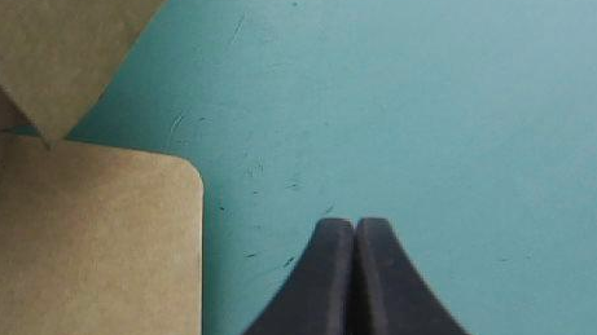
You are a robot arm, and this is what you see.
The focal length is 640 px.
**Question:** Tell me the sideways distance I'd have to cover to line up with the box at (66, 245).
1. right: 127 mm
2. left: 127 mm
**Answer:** 2

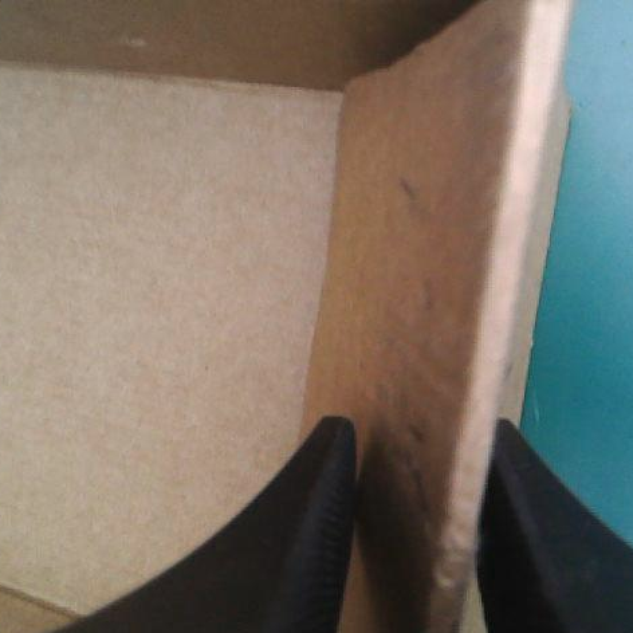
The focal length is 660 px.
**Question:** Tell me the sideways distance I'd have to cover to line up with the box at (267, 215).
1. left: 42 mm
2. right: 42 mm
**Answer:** 1

